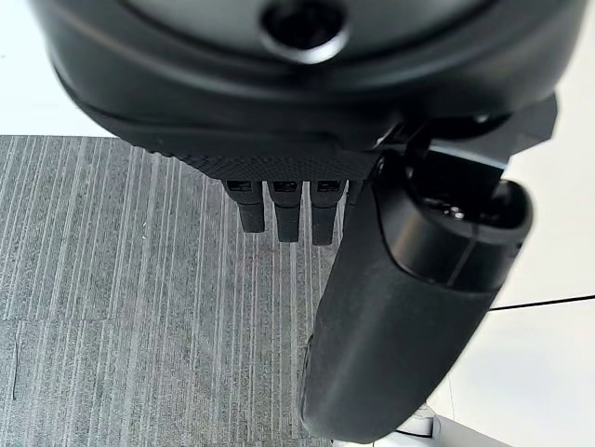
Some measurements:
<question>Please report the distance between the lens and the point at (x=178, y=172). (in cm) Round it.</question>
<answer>59 cm</answer>
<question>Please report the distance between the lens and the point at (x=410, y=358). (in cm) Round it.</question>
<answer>7 cm</answer>
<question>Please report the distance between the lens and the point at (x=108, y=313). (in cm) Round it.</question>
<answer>52 cm</answer>
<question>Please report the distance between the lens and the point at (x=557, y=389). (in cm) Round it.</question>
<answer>30 cm</answer>
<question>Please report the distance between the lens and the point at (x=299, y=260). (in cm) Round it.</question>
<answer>57 cm</answer>
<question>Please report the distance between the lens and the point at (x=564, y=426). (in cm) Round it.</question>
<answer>29 cm</answer>
